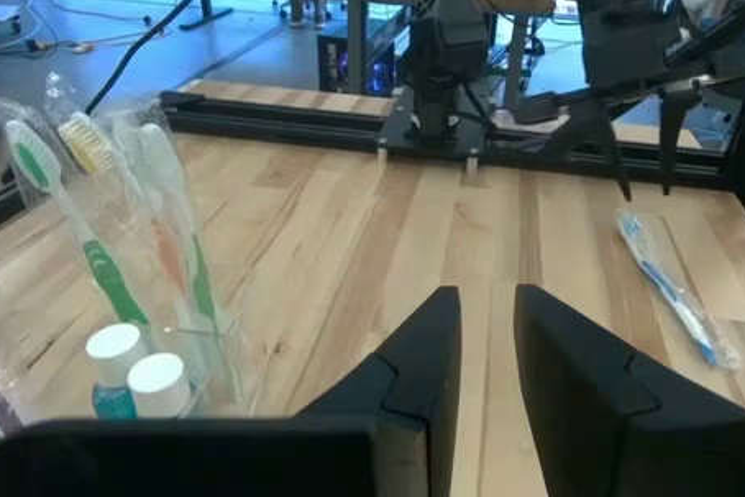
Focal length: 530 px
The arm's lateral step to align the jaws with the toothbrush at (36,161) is 18.5 cm left.
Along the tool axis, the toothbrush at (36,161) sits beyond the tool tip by 12.2 cm.
